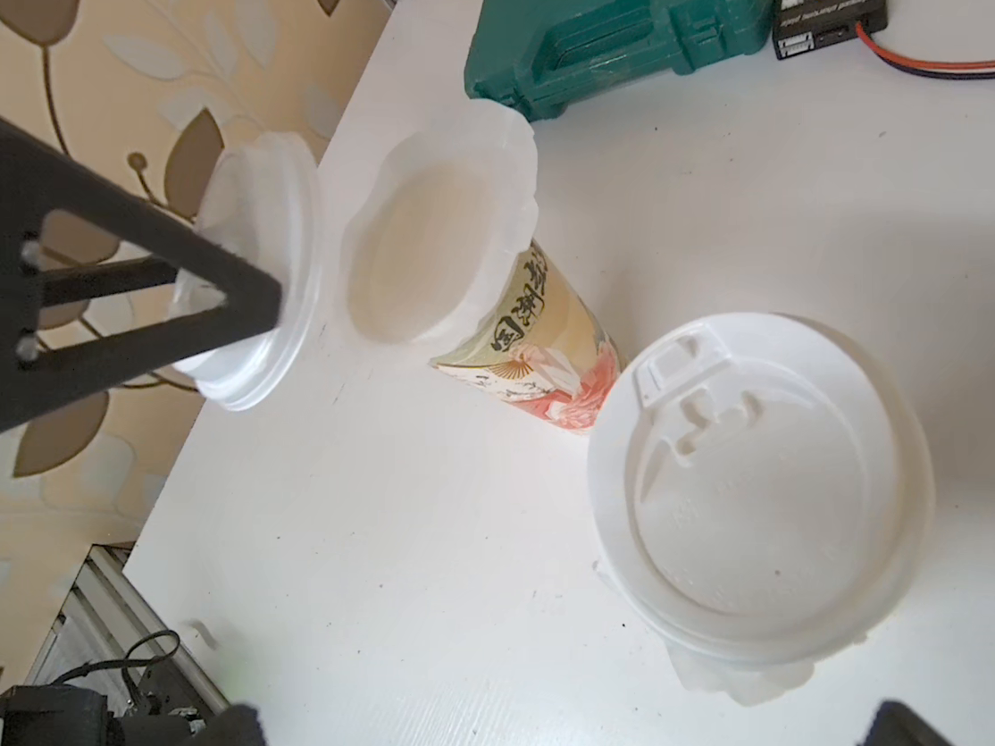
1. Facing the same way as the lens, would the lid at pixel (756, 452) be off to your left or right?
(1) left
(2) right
(2)
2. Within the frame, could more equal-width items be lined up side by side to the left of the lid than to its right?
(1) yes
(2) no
(1)
